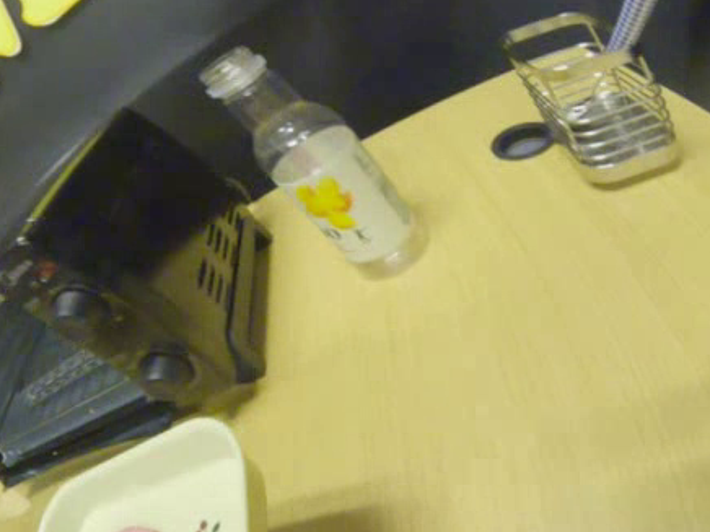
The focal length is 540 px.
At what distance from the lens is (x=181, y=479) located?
0.180 metres

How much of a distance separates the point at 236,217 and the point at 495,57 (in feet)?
1.277

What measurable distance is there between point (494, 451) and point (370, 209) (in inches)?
7.20

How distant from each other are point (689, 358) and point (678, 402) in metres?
0.028

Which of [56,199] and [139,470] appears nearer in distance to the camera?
[139,470]

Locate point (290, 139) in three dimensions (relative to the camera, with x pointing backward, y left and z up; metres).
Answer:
(-0.305, 0.035, 0.087)

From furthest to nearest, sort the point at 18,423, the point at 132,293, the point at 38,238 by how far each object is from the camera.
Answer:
the point at 18,423 → the point at 132,293 → the point at 38,238

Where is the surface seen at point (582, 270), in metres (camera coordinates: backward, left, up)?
(-0.292, -0.136, 0.003)

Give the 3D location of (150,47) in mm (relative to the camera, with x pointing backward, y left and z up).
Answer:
(-544, 219, 311)

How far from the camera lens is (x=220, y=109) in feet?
1.976

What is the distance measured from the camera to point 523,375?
0.261 meters

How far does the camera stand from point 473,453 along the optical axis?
0.790 feet

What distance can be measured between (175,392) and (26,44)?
543 millimetres

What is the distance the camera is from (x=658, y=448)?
7.60 inches

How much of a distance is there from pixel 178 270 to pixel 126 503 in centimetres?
19.1

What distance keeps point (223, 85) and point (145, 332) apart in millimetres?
179

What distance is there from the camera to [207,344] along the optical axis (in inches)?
12.80

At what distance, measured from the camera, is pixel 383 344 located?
0.331m

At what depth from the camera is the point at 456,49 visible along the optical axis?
57.2 centimetres

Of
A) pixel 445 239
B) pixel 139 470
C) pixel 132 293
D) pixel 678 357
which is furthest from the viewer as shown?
pixel 445 239

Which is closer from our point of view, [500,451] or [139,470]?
[139,470]

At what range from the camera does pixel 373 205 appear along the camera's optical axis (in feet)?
1.105

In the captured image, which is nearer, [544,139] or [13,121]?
[544,139]
